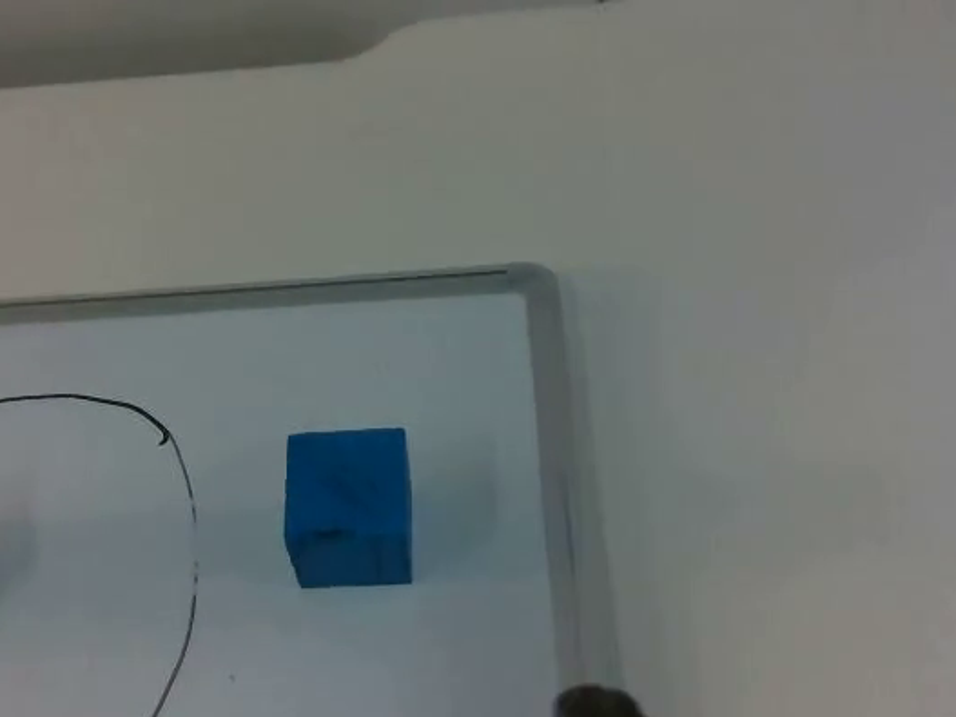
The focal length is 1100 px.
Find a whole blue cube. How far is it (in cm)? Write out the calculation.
Pixel: (349, 494)
Edge pixels: (348, 431), (348, 585)
Size in pixels = 585 - 431 = 154 px
Physical size ≈ 6.6 cm
Distance = focal length × physical size / size in pixels = 1100 × 6.6 / 154 = 47.1 cm
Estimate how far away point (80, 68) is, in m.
0.702
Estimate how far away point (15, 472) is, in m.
0.514
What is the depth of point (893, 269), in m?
0.529
